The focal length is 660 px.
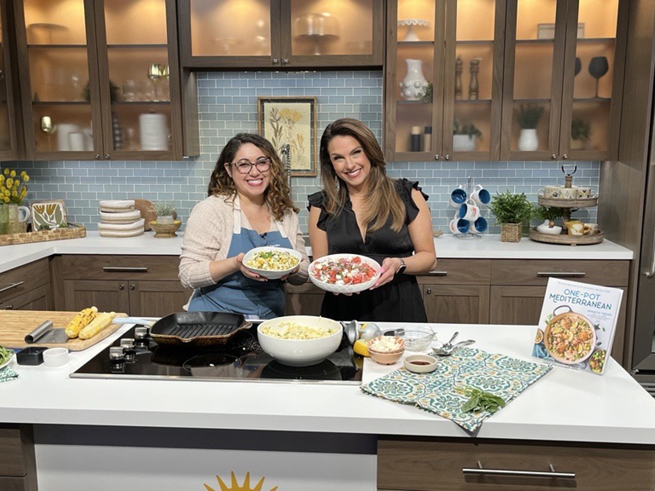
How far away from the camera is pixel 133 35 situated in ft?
14.1

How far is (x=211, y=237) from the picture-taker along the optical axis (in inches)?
105

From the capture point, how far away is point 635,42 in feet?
12.8

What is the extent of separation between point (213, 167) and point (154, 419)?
326cm

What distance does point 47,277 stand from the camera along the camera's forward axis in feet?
13.6

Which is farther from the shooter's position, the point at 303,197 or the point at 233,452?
the point at 303,197

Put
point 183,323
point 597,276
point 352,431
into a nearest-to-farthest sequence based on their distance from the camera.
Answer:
point 352,431 < point 183,323 < point 597,276

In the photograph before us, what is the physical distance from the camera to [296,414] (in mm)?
1631

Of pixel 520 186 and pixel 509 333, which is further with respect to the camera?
pixel 520 186

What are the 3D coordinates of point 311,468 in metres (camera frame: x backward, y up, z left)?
(-1.75, -0.59, 0.04)

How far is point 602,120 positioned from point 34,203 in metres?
3.77

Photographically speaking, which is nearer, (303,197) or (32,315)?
(32,315)

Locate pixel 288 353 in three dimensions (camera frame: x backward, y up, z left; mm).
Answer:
(-1893, -309, 112)

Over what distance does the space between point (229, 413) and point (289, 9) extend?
10.4ft

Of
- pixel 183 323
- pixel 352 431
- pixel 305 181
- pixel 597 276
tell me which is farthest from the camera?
pixel 305 181

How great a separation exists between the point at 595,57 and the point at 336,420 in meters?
3.40

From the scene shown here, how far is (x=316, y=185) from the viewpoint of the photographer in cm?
474

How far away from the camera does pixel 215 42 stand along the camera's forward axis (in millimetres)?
4271

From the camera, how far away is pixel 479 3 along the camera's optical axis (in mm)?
4122

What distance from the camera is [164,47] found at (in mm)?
4286

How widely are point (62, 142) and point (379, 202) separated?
262cm

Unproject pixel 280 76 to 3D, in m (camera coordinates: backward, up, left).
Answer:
(-4.60, 1.18, 0.33)

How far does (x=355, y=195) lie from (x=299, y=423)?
1.45 m
